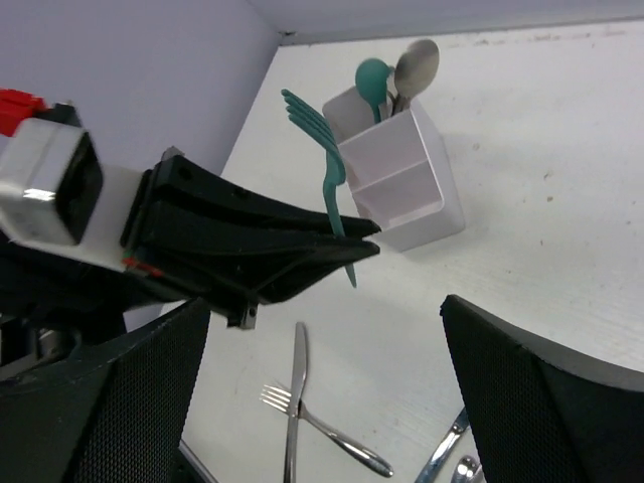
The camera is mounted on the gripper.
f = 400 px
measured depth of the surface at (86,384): 7.3 cm
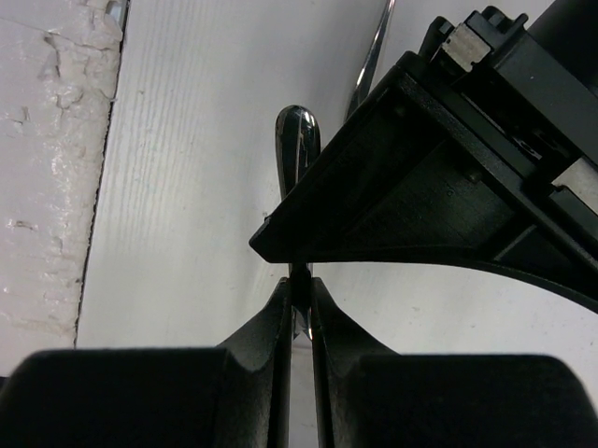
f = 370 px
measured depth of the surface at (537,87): 8.7 cm
